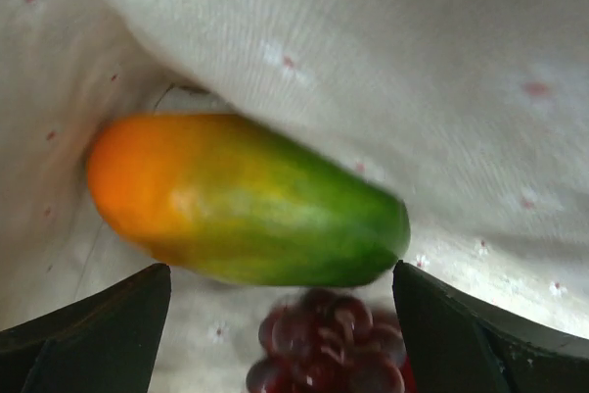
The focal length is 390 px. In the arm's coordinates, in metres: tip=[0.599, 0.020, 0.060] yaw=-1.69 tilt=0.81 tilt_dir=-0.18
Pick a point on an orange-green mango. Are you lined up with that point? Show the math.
Orange-green mango: at (247, 204)
Going straight down, the gripper lands at: (280, 271)
Error right in the image ≈ -0.012 m
Error up in the image ≈ 0.026 m
Image right, in the arm's axes = (cos(yaw), sin(yaw)) = (cos(-1.69), sin(-1.69)) = (-0.119, -0.993)
Image up, in the arm's axes = (-sin(yaw), cos(yaw)) = (0.993, -0.119)
Move = error right × image right + error up × image up = -0.012 × (-0.119, -0.993) + 0.026 × (0.993, -0.119) = (0.027, 0.009) m
Target = tip + move = (0.599, 0.020) + (0.027, 0.009) = (0.626, 0.029) m
Distance to move = √(0.027² + 0.009²) = 0.028 m
Lined up (within 0.02 m)? 0.028 ≥ 0.02, so no
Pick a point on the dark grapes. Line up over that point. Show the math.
Dark grapes: at (339, 385)
Going straight down, the gripper lands at: (280, 271)
Error right in the image ≈ 0.024 m
Error up in the image ≈ -0.046 m
Image right, in the arm's axes = (cos(yaw), sin(yaw)) = (cos(-1.69), sin(-1.69)) = (-0.119, -0.993)
Image up, in the arm's axes = (-sin(yaw), cos(yaw)) = (0.993, -0.119)
Move = error right × image right + error up × image up = 0.024 × (-0.119, -0.993) + (-0.046) × (0.993, -0.119) = (-0.049, -0.018) m
Target = tip + move = (0.599, 0.020) + (-0.049, -0.018) = (0.550, 0.002) m
Distance to move = √((-0.049)² + (-0.018)²) = 0.052 m
Lined up already (within 0.02 m)? 0.052 ≥ 0.02, so no
